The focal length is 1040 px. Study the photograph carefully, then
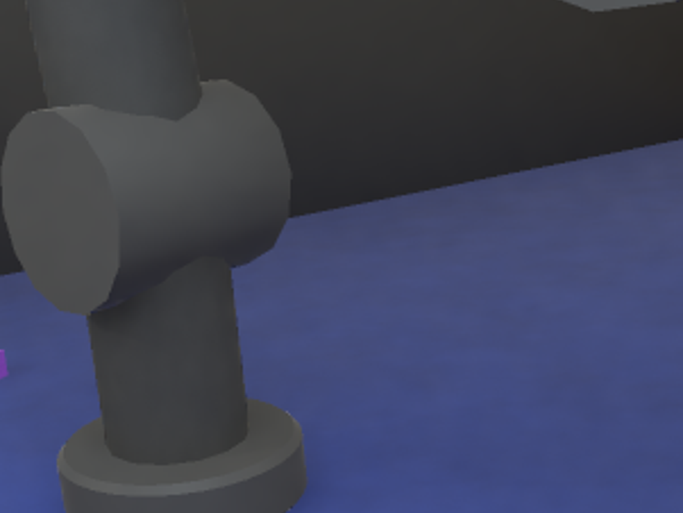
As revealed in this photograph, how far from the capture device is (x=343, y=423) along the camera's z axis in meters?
0.666

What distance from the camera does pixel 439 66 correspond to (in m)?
1.469

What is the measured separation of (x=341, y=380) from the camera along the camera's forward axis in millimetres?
746

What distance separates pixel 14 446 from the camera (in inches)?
26.03

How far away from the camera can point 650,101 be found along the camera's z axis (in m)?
1.654
